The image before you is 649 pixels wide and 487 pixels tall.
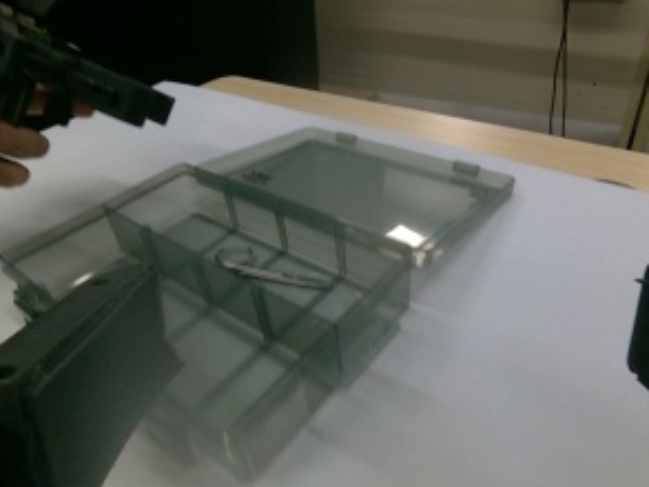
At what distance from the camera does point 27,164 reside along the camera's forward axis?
0.489 m

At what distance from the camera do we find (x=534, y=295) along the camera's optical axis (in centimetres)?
26.1

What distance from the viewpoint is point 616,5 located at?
116.5 cm

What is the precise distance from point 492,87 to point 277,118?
115.5 centimetres

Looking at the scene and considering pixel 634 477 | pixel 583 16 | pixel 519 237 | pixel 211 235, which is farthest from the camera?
pixel 583 16

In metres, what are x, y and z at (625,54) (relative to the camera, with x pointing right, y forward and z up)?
(0.788, 1.211, 0.496)

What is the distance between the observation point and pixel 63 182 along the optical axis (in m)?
0.446

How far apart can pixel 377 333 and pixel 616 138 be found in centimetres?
141.3

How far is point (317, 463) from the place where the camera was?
0.202 metres

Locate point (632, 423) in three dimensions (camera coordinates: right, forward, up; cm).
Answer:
(13.0, 19.5, -7.7)

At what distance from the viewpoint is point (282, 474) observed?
0.656 ft

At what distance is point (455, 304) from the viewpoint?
0.867 feet

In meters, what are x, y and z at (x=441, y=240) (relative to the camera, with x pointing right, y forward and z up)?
(0.075, 0.304, 0.002)

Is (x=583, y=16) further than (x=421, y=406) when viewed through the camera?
Yes

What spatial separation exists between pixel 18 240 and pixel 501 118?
1422 mm

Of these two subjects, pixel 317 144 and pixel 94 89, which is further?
pixel 317 144

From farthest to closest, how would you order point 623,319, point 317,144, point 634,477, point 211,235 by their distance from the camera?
point 317,144 → point 211,235 → point 623,319 → point 634,477

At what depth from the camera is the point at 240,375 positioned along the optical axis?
0.242 meters

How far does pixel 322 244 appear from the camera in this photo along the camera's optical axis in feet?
0.966

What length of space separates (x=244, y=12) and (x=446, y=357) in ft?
3.562

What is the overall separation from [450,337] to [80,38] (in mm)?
886

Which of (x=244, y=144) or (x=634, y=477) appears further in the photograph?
(x=244, y=144)

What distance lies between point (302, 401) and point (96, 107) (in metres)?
0.196
